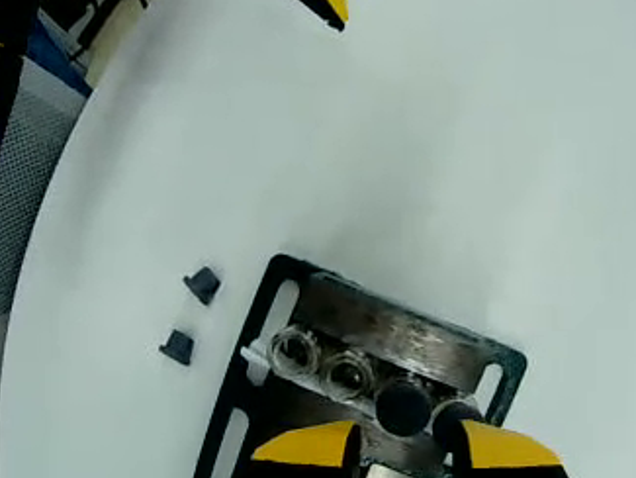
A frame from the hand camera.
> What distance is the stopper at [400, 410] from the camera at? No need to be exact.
Looks like 132 millimeters.
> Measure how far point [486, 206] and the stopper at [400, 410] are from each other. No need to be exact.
Around 117 millimeters.
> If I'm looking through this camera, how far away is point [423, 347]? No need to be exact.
Roughly 154 millimeters from the viewpoint.
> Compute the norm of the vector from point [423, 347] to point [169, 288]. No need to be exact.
I'd say 144 millimeters.
